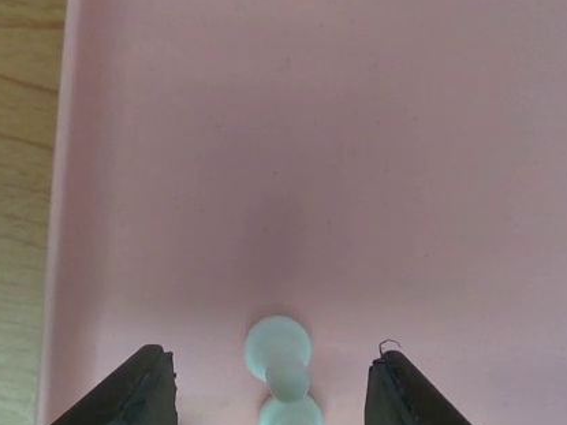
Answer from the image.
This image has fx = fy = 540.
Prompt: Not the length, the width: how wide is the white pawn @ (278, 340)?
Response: About 1.5 centimetres

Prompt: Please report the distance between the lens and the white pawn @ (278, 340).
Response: About 12.4 centimetres

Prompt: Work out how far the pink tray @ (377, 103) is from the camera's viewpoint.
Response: About 12.6 centimetres

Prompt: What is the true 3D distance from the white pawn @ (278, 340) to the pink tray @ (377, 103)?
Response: About 6.0 centimetres

